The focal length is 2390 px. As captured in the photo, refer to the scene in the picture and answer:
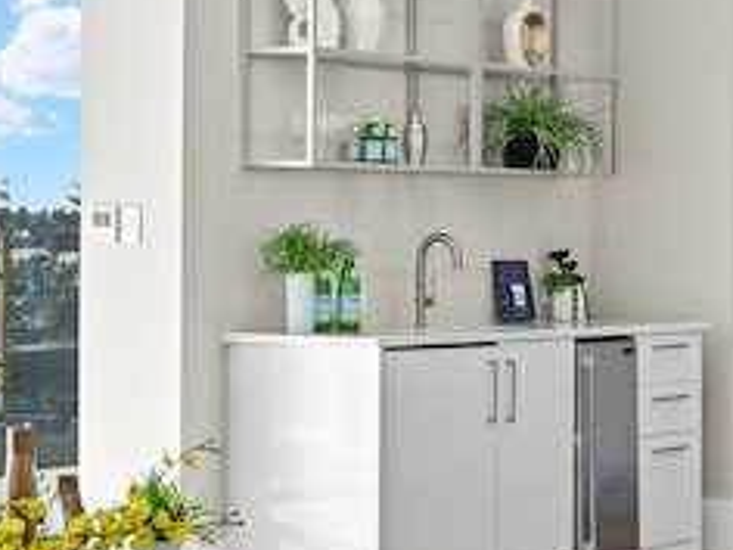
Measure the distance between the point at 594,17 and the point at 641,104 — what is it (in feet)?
1.17

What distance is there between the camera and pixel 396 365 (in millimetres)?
7035

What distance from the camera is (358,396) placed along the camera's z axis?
7.00m

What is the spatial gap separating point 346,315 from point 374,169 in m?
0.48

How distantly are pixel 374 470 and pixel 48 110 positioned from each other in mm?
1608

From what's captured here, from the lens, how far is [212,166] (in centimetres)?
715

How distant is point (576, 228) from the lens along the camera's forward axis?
8560 mm

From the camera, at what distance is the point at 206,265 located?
7.13 m

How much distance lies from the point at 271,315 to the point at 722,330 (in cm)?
184

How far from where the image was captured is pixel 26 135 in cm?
763

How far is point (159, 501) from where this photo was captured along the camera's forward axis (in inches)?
152

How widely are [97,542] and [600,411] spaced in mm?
5543

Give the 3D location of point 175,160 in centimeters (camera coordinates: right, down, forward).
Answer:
(-56, -34, 708)

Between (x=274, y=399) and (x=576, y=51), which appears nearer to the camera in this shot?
(x=274, y=399)

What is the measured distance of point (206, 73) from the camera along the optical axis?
23.5 feet

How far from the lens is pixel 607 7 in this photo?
28.1ft

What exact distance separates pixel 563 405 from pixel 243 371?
1105 mm

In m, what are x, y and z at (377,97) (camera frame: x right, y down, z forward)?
(0.04, -0.57, 7.65)

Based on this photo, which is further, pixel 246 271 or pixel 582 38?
pixel 582 38

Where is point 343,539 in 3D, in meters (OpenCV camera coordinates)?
(-0.07, 0.78, 7.05)
